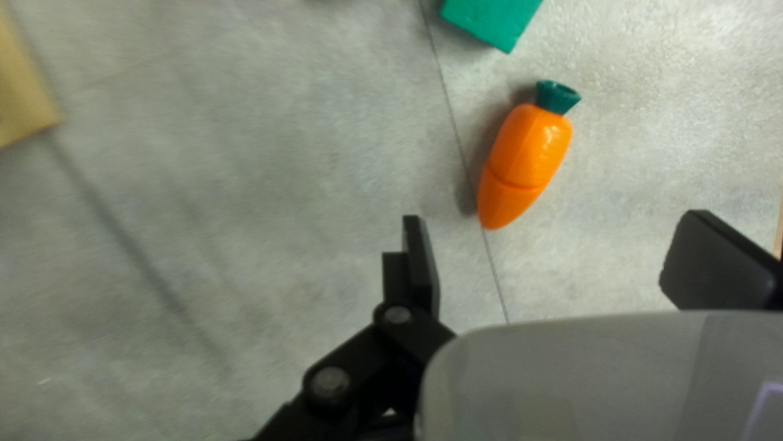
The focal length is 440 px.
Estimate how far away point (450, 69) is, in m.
0.222
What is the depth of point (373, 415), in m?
0.105
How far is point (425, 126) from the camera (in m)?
0.237
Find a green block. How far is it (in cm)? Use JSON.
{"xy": [496, 18], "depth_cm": 18.5}
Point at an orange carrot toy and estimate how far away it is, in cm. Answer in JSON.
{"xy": [534, 138], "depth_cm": 20.6}
